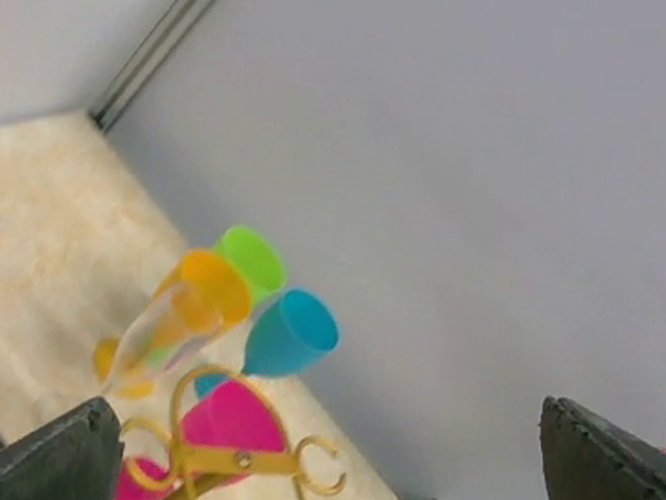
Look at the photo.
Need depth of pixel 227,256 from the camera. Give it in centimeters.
75.1 cm
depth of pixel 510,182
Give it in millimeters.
856 mm
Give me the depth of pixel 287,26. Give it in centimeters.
90.7 cm
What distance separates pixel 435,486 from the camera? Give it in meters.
1.022 m
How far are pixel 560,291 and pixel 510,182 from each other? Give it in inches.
5.7 in
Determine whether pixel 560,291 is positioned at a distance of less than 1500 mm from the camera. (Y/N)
Y
